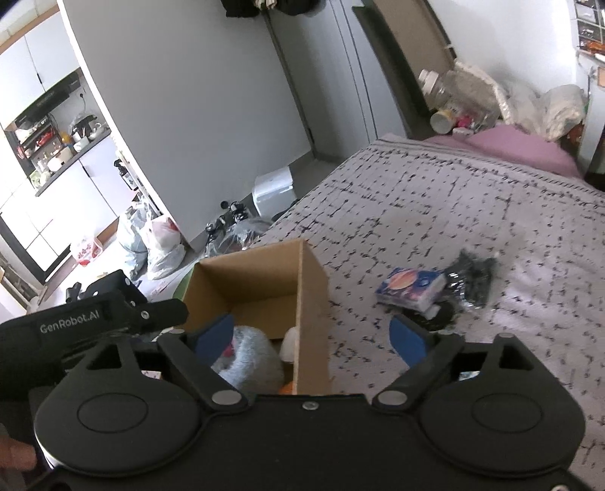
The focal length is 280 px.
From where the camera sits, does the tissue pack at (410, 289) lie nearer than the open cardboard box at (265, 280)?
Yep
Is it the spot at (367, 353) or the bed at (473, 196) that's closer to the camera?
The spot at (367, 353)
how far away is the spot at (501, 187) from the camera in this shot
38.9cm
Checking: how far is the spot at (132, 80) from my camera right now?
86.3cm
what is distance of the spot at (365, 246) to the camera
41.5cm
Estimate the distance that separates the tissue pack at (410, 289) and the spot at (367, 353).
8.6cm
